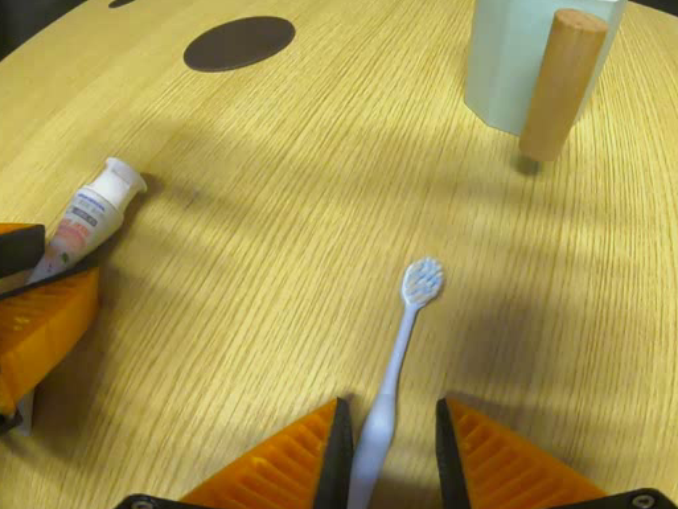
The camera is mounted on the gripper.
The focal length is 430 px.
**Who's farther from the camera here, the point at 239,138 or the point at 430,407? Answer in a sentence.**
For the point at 239,138 versus the point at 430,407, the deeper object is the point at 239,138.

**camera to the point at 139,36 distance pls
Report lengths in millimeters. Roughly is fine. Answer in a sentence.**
The estimated depth of the point at 139,36 from the camera is 371 millimetres.

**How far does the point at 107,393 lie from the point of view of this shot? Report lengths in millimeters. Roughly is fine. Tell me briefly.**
The depth of the point at 107,393 is 180 millimetres.

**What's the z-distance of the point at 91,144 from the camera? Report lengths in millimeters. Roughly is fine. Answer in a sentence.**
The point at 91,144 has a depth from the camera of 280 millimetres.

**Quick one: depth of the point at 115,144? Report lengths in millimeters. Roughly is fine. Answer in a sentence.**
Looking through the camera, the point at 115,144 is about 273 millimetres away.

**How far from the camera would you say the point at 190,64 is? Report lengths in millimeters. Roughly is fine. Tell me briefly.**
The camera depth at the point at 190,64 is 312 millimetres.

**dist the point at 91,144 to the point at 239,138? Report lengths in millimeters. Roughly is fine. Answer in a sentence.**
The actual distance between the point at 91,144 and the point at 239,138 is close to 132 millimetres.

